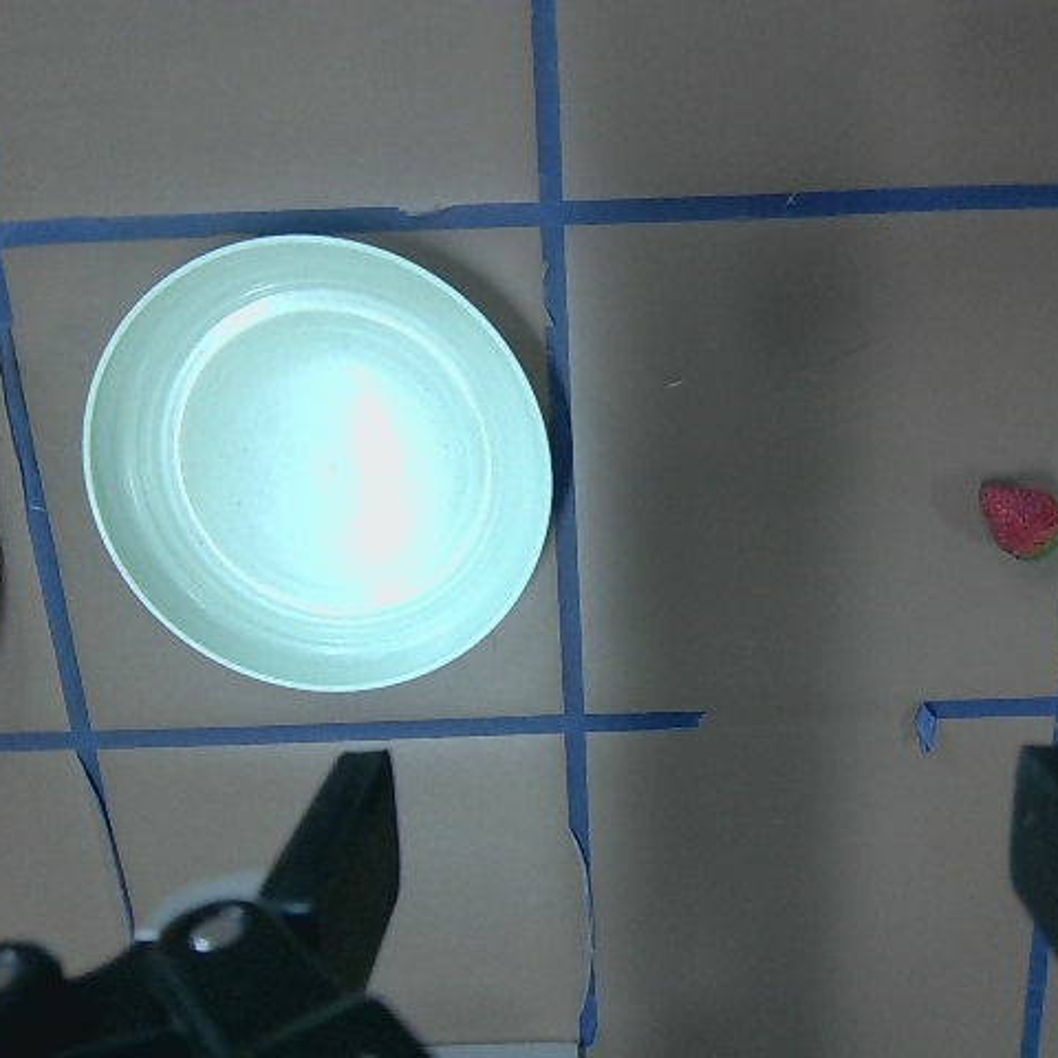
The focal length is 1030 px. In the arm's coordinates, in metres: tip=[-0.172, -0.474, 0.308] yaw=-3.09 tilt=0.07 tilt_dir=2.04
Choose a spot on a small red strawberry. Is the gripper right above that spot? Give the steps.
Small red strawberry: pixel (1023, 516)
Going straight down, the gripper lands at: (649, 427)
Error right in the image ≈ 0.162 m
Error up in the image ≈ -0.040 m
Image right, in the arm's axes = (cos(yaw), sin(yaw)) = (cos(-3.09), sin(-3.09)) = (-0.999, -0.052)
Image up, in the arm's axes = (-sin(yaw), cos(yaw)) = (0.052, -0.999)
Move = error right × image right + error up × image up = 0.162 × (-0.999, -0.052) + (-0.040) × (0.052, -0.999) = (-0.164, 0.032) m
Target = tip + move = (-0.172, -0.474) + (-0.164, 0.032) = (-0.336, -0.442) m
Length of the move = √((-0.164)² + 0.032²) = 0.167 m
Lined up (within 0.02 m)? 0.167 ≥ 0.02, so no
